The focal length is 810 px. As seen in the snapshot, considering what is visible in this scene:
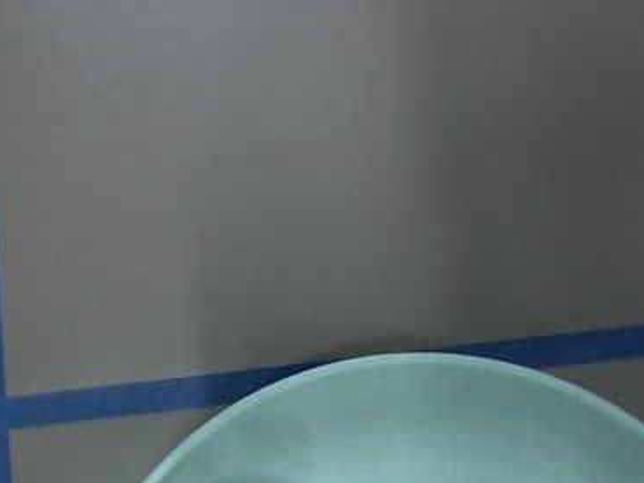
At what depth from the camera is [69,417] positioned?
0.24 meters

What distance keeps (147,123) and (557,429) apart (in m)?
0.16

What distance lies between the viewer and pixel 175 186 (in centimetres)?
25.7

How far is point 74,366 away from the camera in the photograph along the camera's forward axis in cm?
24.7

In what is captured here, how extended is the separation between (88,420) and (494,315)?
128 mm

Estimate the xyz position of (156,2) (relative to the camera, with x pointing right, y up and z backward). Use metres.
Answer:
(-0.054, 0.077, -0.270)

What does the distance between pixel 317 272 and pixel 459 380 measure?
0.179 feet

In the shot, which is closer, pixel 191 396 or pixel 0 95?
pixel 191 396

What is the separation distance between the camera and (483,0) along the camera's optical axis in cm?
26.6

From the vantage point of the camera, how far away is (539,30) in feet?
0.86

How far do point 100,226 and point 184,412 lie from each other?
0.06m

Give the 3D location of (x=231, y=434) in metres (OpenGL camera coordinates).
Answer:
(-0.025, -0.054, -0.223)

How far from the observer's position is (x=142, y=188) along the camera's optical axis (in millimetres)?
258

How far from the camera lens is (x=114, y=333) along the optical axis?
249 mm

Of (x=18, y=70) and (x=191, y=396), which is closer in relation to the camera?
(x=191, y=396)

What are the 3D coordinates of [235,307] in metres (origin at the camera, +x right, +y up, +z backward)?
(-0.027, -0.020, -0.249)

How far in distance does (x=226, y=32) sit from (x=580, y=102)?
0.375 ft

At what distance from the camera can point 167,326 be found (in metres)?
0.25

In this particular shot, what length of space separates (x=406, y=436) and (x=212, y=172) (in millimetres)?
102

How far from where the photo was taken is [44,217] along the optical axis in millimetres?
257
